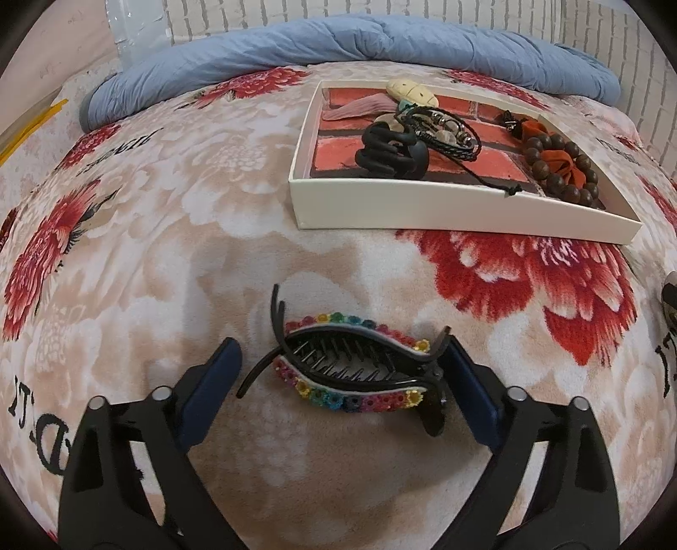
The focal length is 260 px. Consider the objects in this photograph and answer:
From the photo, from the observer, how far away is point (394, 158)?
13.4 centimetres

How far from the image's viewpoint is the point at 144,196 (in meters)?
0.19

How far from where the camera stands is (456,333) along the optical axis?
0.373 feet

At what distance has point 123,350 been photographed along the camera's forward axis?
0.347ft

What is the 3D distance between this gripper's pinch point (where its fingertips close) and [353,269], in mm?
36

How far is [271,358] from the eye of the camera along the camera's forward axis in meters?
0.11

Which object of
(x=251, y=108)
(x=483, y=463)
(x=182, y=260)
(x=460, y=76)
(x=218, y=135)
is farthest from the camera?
(x=460, y=76)

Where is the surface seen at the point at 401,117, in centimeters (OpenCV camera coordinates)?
(5.1, -12.3, 18.3)

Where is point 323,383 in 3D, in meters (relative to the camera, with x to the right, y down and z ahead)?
(-0.006, 0.041, 0.088)

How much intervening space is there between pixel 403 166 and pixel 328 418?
13.3cm

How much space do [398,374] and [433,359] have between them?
0.01m

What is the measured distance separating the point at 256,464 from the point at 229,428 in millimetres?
20

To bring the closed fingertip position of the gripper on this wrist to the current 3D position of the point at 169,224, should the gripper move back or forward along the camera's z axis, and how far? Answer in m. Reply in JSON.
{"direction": "forward", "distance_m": 0.031}

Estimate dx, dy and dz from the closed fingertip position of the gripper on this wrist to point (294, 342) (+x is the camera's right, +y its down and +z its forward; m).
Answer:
(-0.017, -0.006, -0.031)

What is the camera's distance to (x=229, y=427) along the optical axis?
91mm

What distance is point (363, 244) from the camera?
146mm

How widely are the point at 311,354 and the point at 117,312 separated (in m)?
0.13

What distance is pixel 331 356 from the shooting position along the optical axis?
100 mm

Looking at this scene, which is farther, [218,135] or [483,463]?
[218,135]

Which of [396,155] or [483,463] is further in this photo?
[396,155]

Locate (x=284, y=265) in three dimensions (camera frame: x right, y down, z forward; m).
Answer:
(-0.029, -0.002, 0.138)

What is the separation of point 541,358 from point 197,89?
0.82 m

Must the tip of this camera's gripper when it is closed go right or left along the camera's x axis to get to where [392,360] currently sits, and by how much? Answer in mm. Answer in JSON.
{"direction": "right", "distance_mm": 21}

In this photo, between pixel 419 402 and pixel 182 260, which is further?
pixel 182 260

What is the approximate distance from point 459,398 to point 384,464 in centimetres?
4.0

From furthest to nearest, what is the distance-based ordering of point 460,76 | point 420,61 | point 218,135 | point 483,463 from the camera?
point 420,61, point 460,76, point 218,135, point 483,463

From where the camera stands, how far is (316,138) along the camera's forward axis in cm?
21.7
